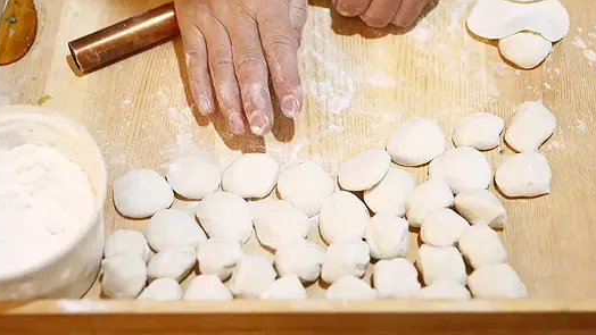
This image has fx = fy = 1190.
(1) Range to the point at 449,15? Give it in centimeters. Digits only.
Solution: 106.8
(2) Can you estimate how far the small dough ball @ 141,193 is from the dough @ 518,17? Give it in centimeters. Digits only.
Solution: 36.2
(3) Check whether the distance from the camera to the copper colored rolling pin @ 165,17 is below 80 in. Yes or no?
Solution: Yes.
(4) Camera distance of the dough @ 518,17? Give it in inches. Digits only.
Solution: 41.3
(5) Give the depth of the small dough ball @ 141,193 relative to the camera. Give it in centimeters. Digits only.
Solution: 94.4
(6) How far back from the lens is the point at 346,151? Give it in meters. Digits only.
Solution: 0.985
